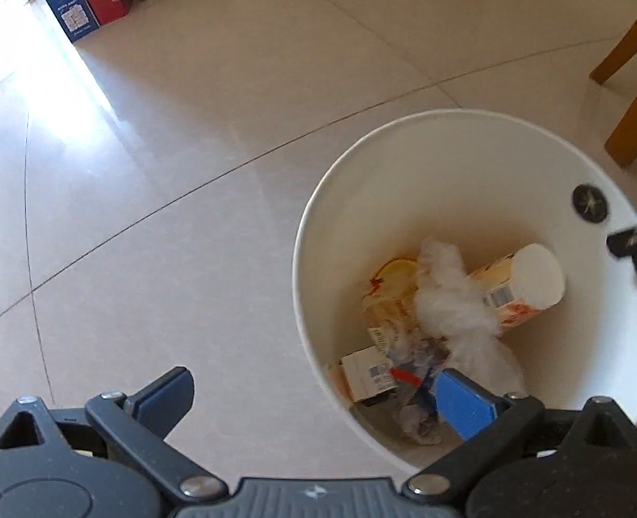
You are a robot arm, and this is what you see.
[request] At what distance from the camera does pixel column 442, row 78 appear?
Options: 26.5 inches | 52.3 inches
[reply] 26.5 inches
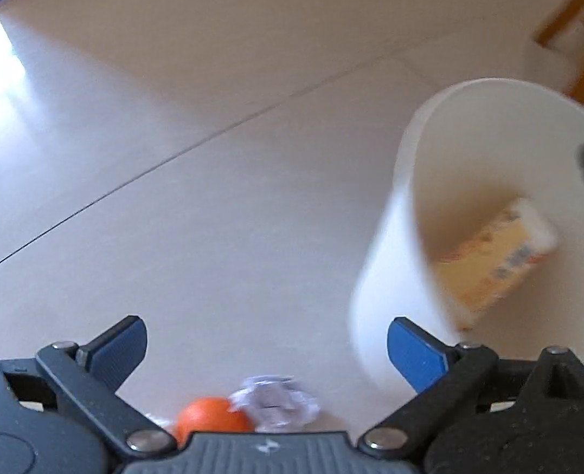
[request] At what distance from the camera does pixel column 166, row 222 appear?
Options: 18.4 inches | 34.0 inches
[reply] 18.4 inches
